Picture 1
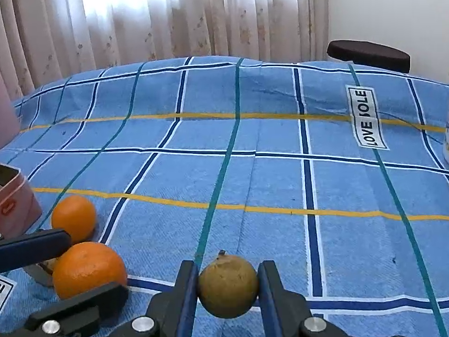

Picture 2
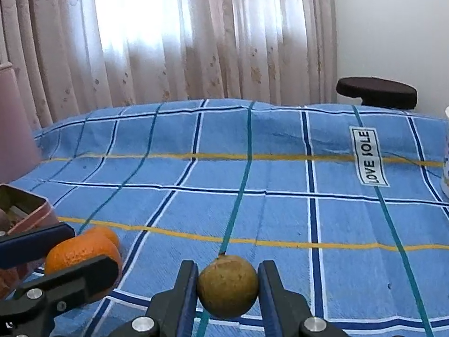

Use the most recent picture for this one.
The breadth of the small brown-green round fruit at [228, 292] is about 2.6 cm.
